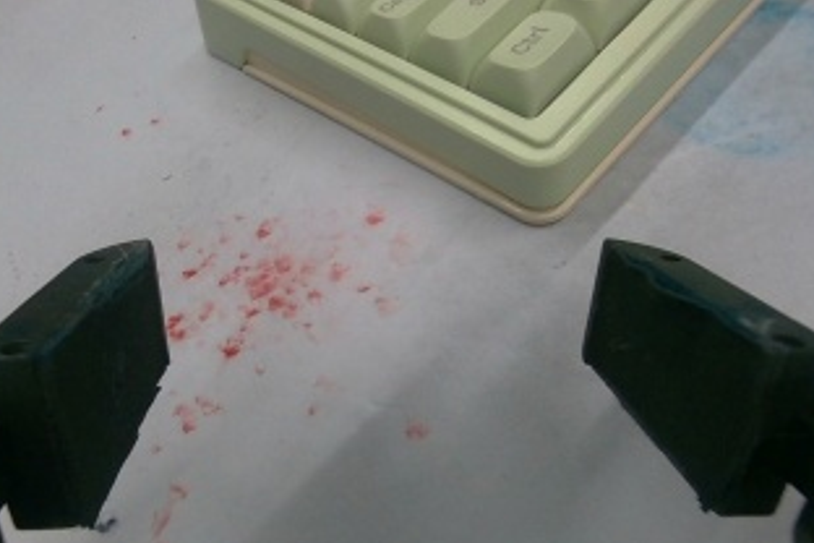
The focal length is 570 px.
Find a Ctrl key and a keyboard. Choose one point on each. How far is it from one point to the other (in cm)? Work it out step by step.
Ctrl key: at (543, 53), depth: about 11.8 cm
Keyboard: at (510, 90), depth: about 12.1 cm
Difference across the image: about 0.9 cm
Depth difference = 12.1 - 11.8 = 0.3 cm
Straight-line distance = sqrt(difference across the image^2 + depth difference^2) = sqrt(0.9^2 + 0.3^2) = 0.9 cm
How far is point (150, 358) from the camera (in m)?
0.097
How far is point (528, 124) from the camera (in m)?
0.120
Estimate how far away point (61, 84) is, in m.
0.233
